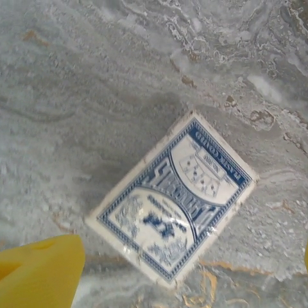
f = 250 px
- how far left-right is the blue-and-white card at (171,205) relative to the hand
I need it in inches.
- About 0.5 inches left.
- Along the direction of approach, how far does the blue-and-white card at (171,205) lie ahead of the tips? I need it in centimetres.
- About 5.0 centimetres.
